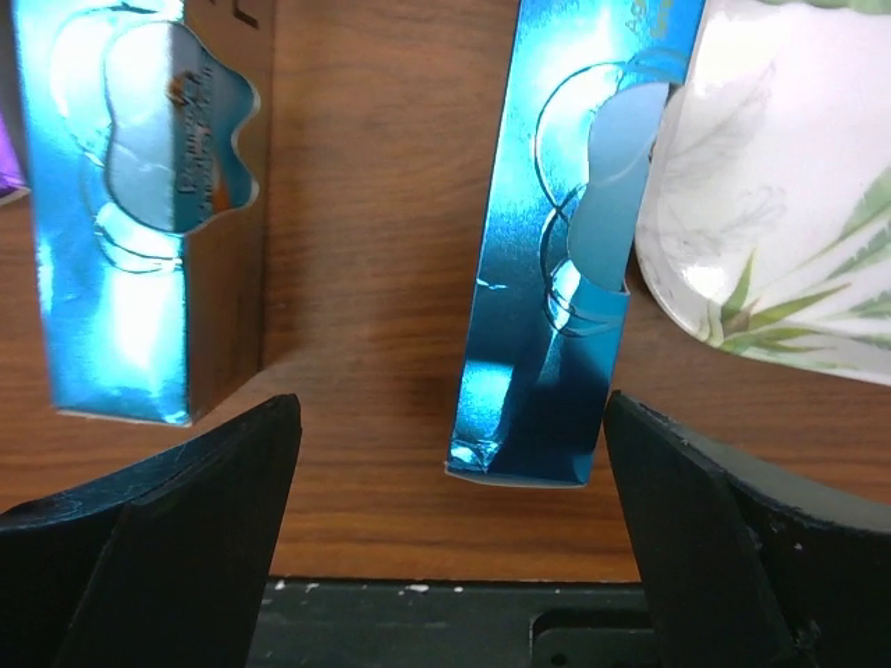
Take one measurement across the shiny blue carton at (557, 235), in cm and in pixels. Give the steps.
Physical span ~ 3.5 cm
Edge pixels: (484, 223), (630, 247)
Span in pixels = sqrt((630 - 484)**2 + (247 - 223)**2) = 148 px
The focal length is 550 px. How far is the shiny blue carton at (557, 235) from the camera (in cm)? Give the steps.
Depth = focal length * physical span / span in pixels = 550 * 3.5 / 148 = 13.0 cm
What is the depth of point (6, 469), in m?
0.22
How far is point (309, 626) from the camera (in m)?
0.22
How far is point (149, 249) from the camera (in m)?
0.14
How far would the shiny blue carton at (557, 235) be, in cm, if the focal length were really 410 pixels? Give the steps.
Depth = focal length * physical span / span in pixels = 410 * 3.5 / 148 = 9.7 cm
